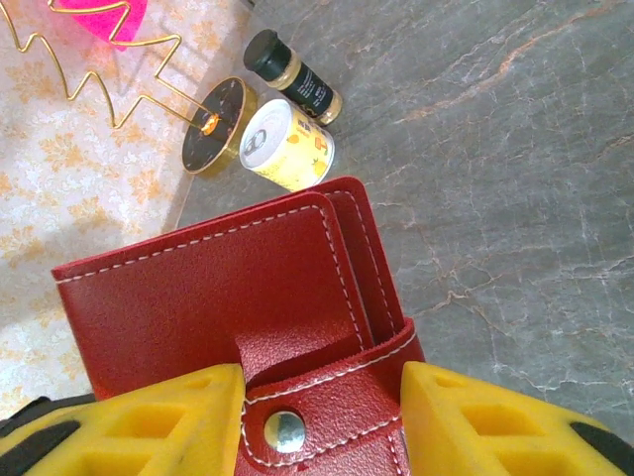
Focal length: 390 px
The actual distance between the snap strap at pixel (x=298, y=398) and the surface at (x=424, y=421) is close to 1.2 inches.
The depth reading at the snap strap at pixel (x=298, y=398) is 3.5 inches.
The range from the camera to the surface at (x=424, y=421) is 2.9 inches.
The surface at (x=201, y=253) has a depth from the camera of 3.6 inches.
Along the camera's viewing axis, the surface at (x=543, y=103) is 10.4 inches out.
